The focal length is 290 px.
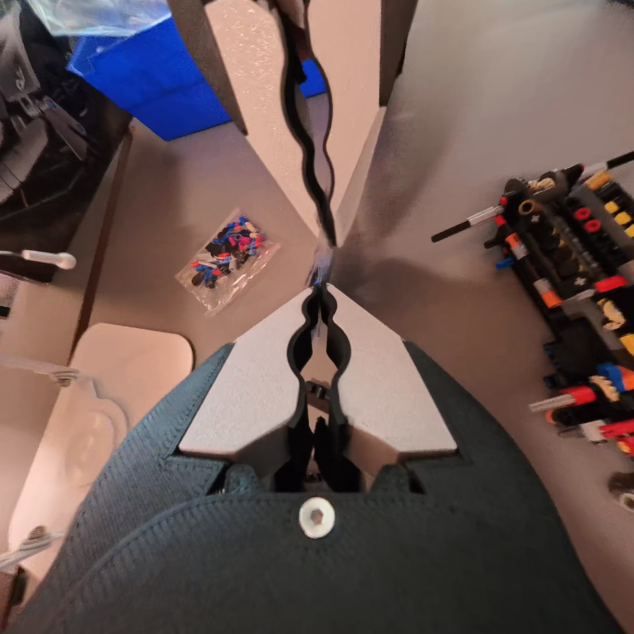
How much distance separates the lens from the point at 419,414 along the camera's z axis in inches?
2.79

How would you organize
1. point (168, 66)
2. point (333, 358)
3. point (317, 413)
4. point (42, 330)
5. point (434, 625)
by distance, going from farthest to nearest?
1. point (42, 330)
2. point (168, 66)
3. point (317, 413)
4. point (333, 358)
5. point (434, 625)

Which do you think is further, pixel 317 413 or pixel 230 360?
pixel 317 413

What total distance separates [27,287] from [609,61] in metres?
0.65

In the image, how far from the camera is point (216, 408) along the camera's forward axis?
0.07 m

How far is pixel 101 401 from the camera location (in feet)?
0.91

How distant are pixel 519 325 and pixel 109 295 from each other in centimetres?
39.4

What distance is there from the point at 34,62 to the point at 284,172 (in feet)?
1.38

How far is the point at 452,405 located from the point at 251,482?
0.05m

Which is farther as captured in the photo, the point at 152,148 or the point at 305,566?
the point at 152,148

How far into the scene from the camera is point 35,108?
0.34 metres

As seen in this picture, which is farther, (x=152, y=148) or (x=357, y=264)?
(x=152, y=148)

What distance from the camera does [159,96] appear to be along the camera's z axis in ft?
1.00

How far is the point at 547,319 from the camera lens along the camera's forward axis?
0.16m

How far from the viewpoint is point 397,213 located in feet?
0.73

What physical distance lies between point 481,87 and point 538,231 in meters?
0.15

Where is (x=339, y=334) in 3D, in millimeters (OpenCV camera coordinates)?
(8, 6, 100)

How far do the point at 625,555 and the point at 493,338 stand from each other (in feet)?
0.37

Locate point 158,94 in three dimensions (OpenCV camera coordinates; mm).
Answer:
(-166, -233, 305)

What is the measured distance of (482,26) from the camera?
23.9 centimetres

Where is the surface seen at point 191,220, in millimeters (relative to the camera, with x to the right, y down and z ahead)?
(-135, -104, 313)

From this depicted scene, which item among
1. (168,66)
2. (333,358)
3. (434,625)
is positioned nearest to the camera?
(434,625)

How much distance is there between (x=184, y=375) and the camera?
0.834ft
